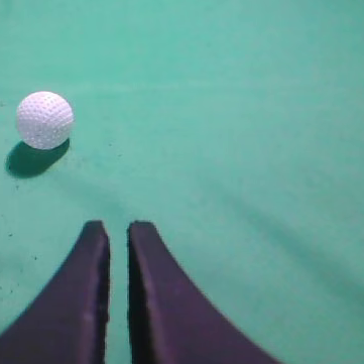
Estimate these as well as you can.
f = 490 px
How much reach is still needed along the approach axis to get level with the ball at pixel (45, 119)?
20.0 cm
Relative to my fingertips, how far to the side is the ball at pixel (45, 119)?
left 4.2 cm
